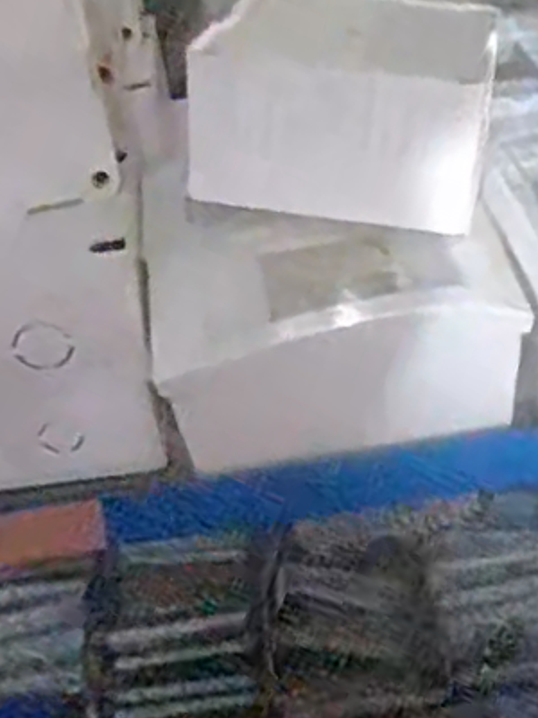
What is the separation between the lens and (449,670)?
82.8 cm

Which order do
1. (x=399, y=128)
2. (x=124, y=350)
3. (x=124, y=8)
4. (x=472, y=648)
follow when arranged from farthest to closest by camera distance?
(x=472, y=648) > (x=124, y=8) > (x=124, y=350) > (x=399, y=128)

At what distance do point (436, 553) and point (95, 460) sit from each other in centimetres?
57.7

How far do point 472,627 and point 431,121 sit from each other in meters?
0.626

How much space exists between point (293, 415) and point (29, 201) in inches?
5.08

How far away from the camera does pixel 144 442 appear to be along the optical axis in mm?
385

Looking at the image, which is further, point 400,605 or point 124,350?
point 400,605

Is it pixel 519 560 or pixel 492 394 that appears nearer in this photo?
pixel 492 394

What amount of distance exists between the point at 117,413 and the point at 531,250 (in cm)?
16.1

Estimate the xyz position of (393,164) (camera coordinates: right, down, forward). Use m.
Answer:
(0.040, -0.063, 0.326)

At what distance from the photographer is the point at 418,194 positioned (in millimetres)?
328

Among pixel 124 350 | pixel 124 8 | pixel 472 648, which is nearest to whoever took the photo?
pixel 124 350

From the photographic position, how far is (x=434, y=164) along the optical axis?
1.059ft

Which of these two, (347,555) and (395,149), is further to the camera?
(347,555)

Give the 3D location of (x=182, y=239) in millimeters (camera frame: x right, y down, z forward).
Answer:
(-33, -46, 393)

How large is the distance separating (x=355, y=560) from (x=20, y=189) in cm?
59.2

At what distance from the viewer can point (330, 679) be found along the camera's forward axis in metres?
0.827

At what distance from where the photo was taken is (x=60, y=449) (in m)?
0.383

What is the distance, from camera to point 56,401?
1.221 feet

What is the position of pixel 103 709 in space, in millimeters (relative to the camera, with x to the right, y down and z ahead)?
(-133, 282, 843)

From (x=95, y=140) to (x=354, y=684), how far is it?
57.2 centimetres

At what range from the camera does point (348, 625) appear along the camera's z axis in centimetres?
86.5

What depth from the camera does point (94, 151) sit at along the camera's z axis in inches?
15.20
